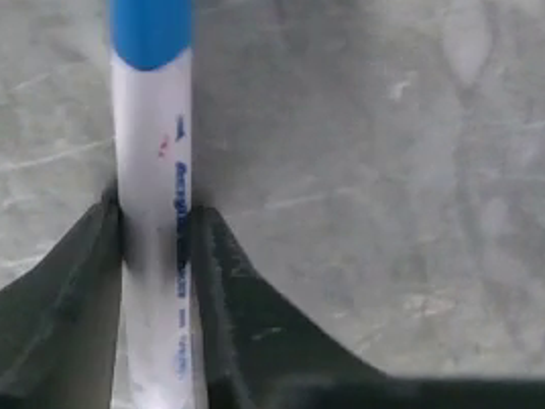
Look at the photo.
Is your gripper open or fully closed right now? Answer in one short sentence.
It is partly open, with a finger on either side of the marker.
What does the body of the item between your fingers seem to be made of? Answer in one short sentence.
It seems to be made of plastic.
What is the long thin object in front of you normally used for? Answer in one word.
Writing
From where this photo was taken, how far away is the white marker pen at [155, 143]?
~12.9cm
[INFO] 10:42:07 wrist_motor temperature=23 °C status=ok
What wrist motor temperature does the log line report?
23 °C
